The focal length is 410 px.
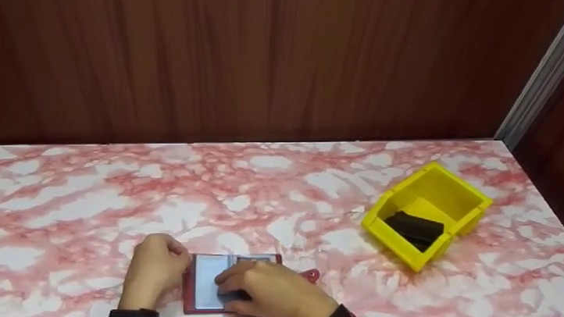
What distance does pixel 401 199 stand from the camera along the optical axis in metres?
0.784

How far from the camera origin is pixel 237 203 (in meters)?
0.754

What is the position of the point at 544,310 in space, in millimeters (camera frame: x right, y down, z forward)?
(412, 240, 658)

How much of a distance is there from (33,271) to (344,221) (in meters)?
0.530

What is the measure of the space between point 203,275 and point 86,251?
20.3 cm

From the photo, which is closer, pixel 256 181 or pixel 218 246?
pixel 218 246

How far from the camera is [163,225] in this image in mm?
703

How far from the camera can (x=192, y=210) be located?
0.731 m

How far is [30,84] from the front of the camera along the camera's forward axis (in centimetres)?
76.1

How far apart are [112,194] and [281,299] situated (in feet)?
1.323

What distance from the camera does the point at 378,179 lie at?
84.8 centimetres

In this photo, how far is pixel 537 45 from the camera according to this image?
87.3 centimetres

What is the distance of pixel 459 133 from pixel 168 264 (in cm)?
75.9

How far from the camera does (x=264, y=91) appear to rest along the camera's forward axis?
0.843 meters

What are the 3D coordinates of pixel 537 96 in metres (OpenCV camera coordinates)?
(0.527, -0.124, 0.920)

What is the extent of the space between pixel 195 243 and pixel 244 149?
10.46 inches

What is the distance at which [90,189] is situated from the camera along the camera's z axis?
2.445ft

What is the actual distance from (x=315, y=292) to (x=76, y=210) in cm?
45.8

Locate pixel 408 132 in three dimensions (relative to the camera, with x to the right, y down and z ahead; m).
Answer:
(0.287, -0.057, 0.977)

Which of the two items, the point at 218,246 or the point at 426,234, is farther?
the point at 426,234
